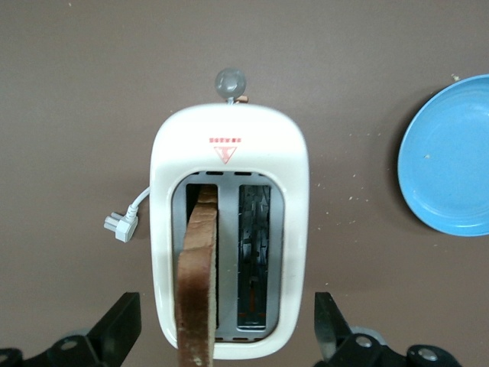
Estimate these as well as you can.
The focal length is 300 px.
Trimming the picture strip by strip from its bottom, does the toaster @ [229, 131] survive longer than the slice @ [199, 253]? Yes
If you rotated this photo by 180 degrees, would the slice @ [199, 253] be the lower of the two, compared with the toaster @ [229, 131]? No
